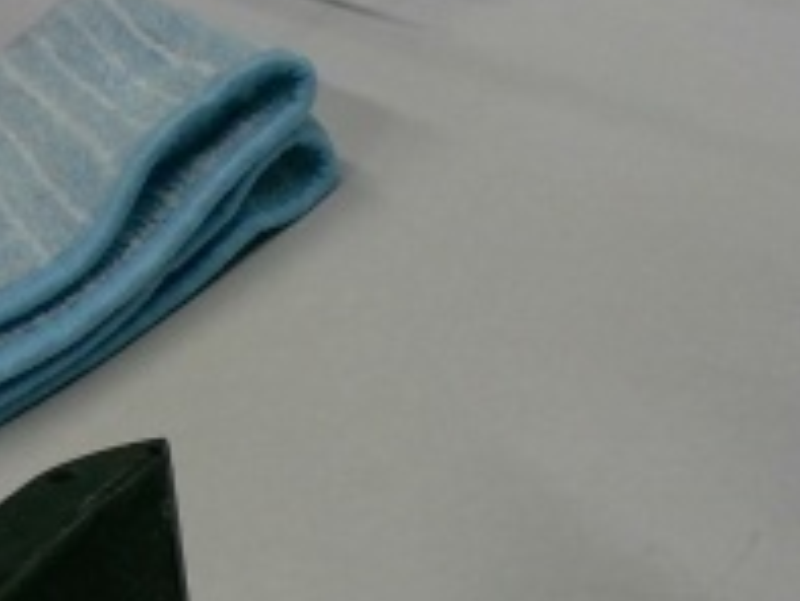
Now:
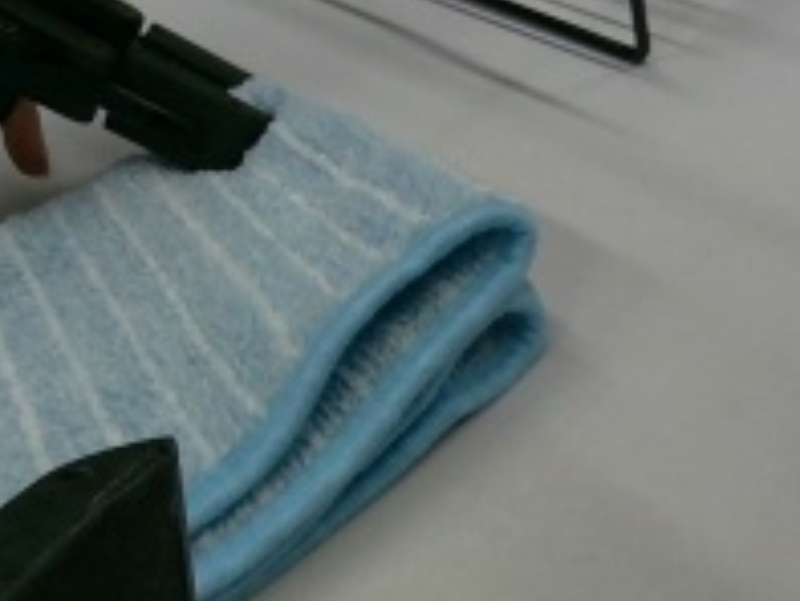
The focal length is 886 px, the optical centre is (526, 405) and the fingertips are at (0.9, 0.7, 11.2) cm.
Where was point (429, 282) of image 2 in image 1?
[232, 122]
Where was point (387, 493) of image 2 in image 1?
[203, 290]
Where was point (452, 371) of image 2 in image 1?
[252, 192]
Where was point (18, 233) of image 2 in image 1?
out of view
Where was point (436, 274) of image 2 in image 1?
[237, 115]
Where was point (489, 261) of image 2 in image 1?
[279, 103]
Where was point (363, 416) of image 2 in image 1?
[172, 221]
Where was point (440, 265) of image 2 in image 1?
[240, 108]
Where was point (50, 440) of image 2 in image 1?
out of view
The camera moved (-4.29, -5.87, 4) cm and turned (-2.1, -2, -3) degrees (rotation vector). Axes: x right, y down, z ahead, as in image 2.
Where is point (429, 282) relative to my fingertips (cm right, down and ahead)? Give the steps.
In image 1: (232, 122)
Lens distortion: small
Corrected for the turn = (232, 122) rotated by (2.1, 2, 3) degrees = (278, 75)
Parallax in y = 75 - 282 = -207 px
Pixels from centre = 75 - 405 = -330 px
Depth = (focal length × move down - pixels from centre × move ahead) / parallax = (886 × (-5.87) - (-330) × 4) / (-207) = (-5200.82 - (-1320)) / (-207) = -3880.82 / (-207) = 18.7 cm
Right of the camera = (x - centre x) × depth / focal length = (429 - 526) × 18.7 / 886 = -2.0 cm
Down from the camera = (y - centre y) × depth / focal length = (282 - 405) × 18.7 / 886 = -2.6 cm
Offset = (right, down, depth) - fingertips = (-2.0, -2.6, 18.7) - (0.9, 0.7, 11.2) = (-2.9, -3.3, 7.5) cm
Between the fingers? no
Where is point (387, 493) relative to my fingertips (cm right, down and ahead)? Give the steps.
In image 1: (203, 290)
Lens distortion: small
Corrected for the turn = (203, 290) rotated by (2.1, 2, 3) degrees = (243, 243)
Parallax in y = 243 - 493 = -250 px
Pixels from centre = 243 - 405 = -162 px
Depth = (focal length × move down - pixels from centre × move ahead) / parallax = (886 × (-5.87) - (-162) × 4) / (-250) = (-5200.82 - (-648)) / (-250) = -4552.82 / (-250) = 18.2 cm
Right of the camera = (x - centre x) × depth / focal length = (387 - 526) × 18.2 / 886 = -2.9 cm
Down from the camera = (y - centre y) × depth / focal length = (493 - 405) × 18.2 / 886 = 1.8 cm
Offset = (right, down, depth) - fingertips = (-2.9, 1.8, 18.2) - (0.9, 0.7, 11.2) = (-3.8, 1.1, 7.0) cm
Between the fingers? no
